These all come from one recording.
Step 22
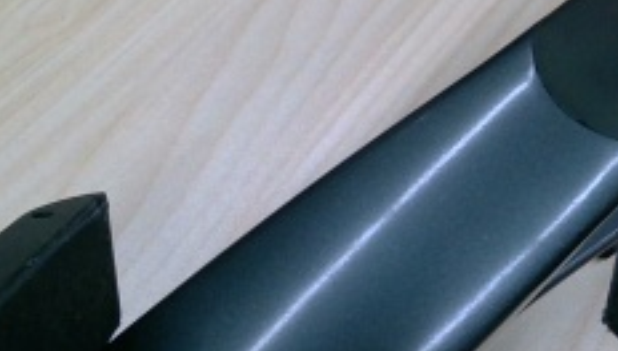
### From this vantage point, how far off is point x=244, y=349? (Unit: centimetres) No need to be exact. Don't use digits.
nine centimetres

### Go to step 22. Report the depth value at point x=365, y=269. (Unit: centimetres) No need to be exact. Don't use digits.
nine centimetres

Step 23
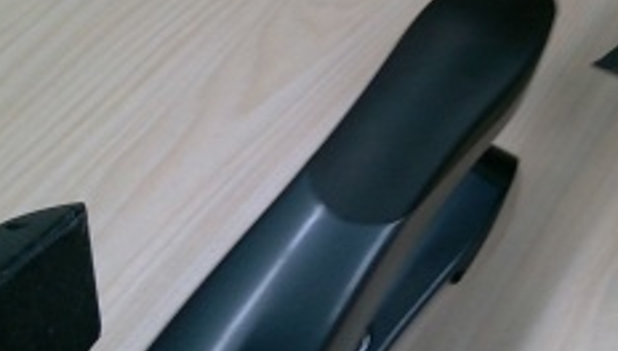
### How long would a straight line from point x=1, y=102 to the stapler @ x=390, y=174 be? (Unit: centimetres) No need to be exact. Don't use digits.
twenty-two centimetres

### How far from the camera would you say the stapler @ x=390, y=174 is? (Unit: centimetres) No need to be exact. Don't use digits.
thirteen centimetres

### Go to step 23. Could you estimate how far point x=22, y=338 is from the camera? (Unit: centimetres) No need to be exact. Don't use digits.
seven centimetres

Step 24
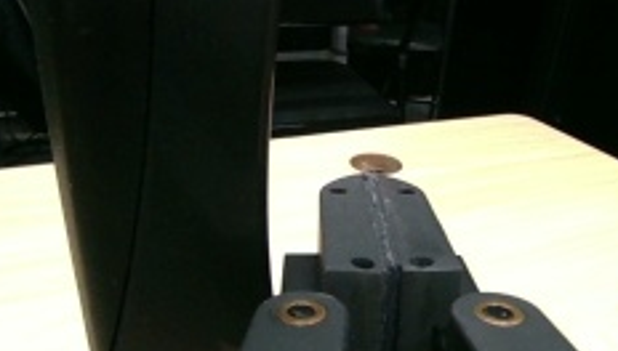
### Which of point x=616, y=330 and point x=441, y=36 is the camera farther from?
point x=441, y=36

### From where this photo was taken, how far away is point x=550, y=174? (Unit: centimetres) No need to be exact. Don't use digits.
fifty-four centimetres

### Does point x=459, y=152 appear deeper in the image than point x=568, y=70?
no

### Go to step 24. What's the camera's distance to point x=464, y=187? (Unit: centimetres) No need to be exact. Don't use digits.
fifty-one centimetres

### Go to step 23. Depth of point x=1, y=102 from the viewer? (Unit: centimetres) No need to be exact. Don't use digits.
twenty-seven centimetres

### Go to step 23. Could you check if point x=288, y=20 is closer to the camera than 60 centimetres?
yes

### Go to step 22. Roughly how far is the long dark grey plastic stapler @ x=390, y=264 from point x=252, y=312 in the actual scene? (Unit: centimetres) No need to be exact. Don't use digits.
two centimetres

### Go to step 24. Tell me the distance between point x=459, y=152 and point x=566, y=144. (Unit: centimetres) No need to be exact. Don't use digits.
thirteen centimetres

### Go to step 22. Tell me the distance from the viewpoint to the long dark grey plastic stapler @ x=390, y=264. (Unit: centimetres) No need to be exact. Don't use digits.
nine centimetres

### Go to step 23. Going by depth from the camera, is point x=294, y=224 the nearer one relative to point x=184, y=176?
yes

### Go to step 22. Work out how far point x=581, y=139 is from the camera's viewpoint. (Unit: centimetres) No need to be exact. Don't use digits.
ten centimetres

